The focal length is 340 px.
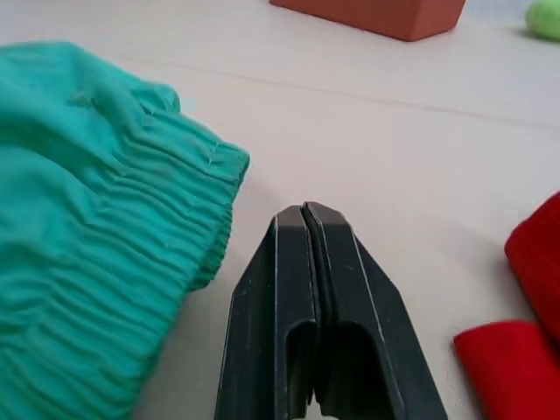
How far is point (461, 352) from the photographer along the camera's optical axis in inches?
4.05

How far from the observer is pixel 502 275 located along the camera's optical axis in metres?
0.13

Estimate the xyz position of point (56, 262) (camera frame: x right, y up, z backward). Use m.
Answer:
(-0.047, -0.012, -0.072)

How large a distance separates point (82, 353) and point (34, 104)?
60mm

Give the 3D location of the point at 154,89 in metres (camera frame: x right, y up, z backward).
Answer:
(-0.036, 0.034, -0.100)

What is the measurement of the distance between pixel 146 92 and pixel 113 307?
61 millimetres

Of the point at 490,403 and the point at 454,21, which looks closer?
the point at 490,403

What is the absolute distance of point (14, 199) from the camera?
7.4 centimetres

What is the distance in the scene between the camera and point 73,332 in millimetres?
66

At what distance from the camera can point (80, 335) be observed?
0.217 feet

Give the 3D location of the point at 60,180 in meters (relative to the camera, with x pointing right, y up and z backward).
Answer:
(-0.051, 0.006, -0.080)

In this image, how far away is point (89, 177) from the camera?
83 millimetres

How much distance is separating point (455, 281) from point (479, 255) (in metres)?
0.02

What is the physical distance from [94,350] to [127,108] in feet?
0.20

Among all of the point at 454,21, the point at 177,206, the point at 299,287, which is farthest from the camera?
the point at 454,21

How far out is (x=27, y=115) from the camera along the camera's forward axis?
8.1cm

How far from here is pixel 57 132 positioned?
0.08 meters

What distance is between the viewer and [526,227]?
124mm

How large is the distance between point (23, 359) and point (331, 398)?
58mm

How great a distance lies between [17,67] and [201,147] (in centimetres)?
5.5

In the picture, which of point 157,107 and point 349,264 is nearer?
point 349,264

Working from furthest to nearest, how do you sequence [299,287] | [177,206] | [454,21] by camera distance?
[454,21]
[177,206]
[299,287]

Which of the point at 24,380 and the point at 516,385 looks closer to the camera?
the point at 24,380
